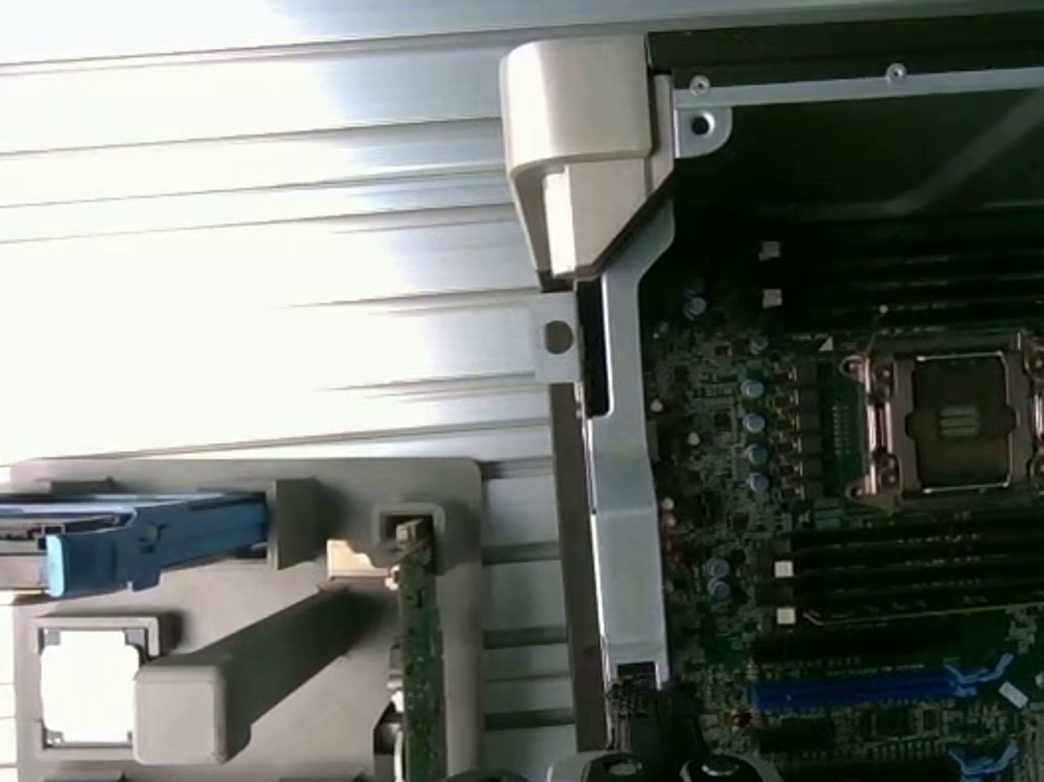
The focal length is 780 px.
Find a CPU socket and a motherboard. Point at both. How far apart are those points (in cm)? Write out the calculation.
CPU socket: pixel (957, 406), depth: about 34.5 cm
Motherboard: pixel (949, 444), depth: about 34.5 cm
Difference across the image: about 1.7 cm
Depth difference = 34.5 - 34.5 = 0.0 cm
Total distance = sqrt(difference across the image^2 + depth difference^2) = sqrt(1.7^2 + 0.0^2) = 1.7 cm
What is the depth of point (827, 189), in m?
0.313
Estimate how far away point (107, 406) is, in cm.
36.3
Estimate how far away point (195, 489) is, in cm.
34.6
